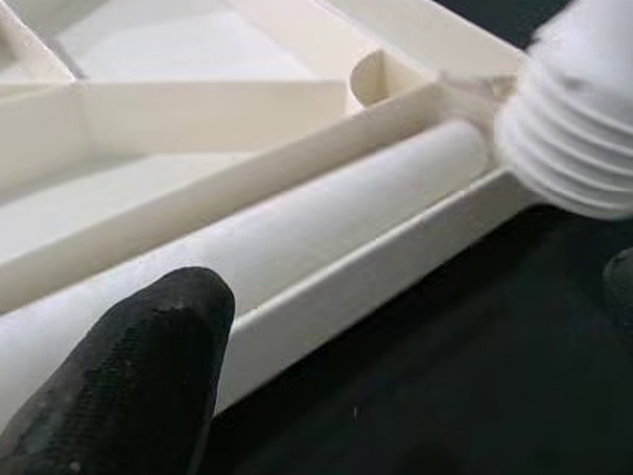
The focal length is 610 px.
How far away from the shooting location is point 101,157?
0.258 meters

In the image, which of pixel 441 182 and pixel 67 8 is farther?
pixel 67 8

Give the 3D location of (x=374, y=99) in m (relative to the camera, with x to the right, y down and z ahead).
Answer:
(0.026, -0.061, 0.266)

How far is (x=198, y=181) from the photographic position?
19.8 cm

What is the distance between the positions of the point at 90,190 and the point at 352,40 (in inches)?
5.23

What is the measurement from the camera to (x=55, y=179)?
247 mm

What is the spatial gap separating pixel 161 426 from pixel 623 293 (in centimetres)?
6.9

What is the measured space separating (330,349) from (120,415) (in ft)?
0.468

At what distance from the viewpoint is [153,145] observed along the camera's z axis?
10.21 inches

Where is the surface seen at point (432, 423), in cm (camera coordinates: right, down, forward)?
(3.7, 5.9, 19.0)

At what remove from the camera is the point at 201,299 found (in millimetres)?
91

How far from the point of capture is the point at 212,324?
9.2 cm

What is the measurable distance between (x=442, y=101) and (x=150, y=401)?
0.612ft

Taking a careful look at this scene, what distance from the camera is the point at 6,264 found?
0.175m

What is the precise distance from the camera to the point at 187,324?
0.276 feet

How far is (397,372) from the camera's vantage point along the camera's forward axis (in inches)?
7.92

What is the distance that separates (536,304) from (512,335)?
0.018m

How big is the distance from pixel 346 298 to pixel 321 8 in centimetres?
16.8

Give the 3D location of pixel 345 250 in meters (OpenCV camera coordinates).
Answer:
(0.009, 0.004, 0.184)

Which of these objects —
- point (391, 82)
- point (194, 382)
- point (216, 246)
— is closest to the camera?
point (194, 382)

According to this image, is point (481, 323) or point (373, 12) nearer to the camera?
point (481, 323)

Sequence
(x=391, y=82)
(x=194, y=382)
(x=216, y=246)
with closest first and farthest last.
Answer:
(x=194, y=382) < (x=216, y=246) < (x=391, y=82)
